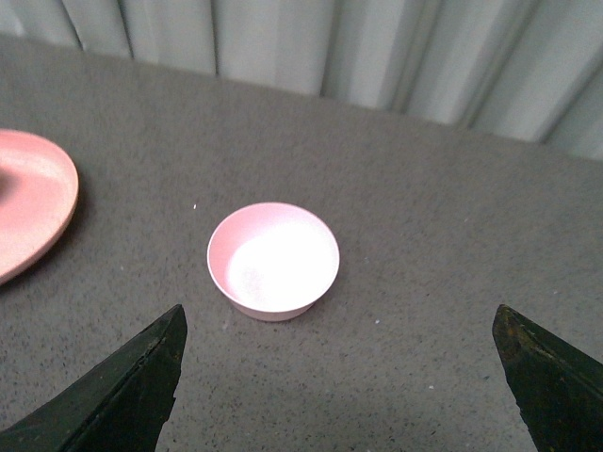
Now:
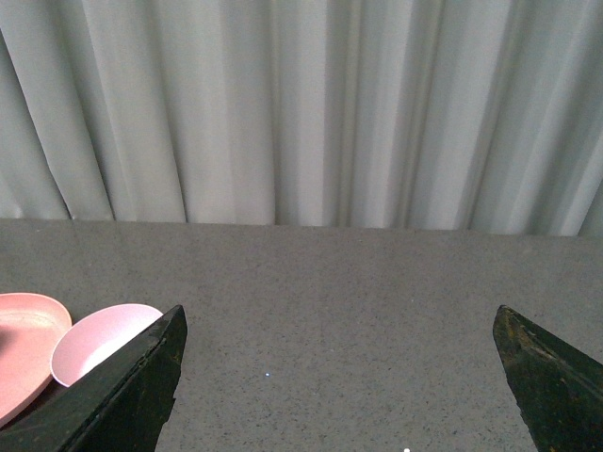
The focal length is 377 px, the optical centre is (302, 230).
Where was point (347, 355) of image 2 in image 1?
[383, 270]
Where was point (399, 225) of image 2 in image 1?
[465, 124]
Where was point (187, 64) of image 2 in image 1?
out of view
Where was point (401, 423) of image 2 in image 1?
[431, 357]
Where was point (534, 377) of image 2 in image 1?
on the gripper
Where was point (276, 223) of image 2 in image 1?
[321, 95]
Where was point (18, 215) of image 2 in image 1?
[19, 31]
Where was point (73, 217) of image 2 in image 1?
[83, 47]
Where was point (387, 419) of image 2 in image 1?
[417, 350]
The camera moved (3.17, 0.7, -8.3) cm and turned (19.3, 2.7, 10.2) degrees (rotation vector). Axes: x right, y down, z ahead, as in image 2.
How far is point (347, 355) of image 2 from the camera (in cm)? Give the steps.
In image 1: (383, 270)
Lens distortion: small
Corrected for the turn = (383, 270) rotated by (-19.3, -2.7, -10.2) degrees = (389, 391)
Parallax in x = 389 - 347 = 42 px
Pixels from centre = 389 - 302 = 87 px
Depth = (focal length * move right - pixels from centre * move ahead) / parallax = (377 * 3.17 - 87 * (-8.3)) / 42 = (1195.09 - (-722.1)) / 42 = 1917.19 / 42 = 45.6 cm
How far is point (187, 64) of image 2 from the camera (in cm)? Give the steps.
In image 1: out of view, so can't triangulate
Depth by eye ~ 58.9 cm
